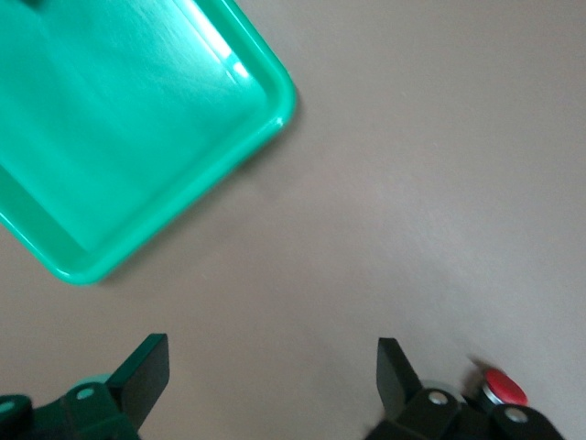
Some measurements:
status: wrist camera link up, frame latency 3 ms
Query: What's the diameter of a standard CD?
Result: 12 cm
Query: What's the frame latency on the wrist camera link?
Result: The frame latency is 3 ms.
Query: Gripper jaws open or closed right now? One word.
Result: Open
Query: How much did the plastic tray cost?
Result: I can't tell its price from a photo.
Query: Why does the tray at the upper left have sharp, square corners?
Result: It doesn't, its visible corners are rounded.
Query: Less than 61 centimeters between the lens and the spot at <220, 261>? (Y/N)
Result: Y
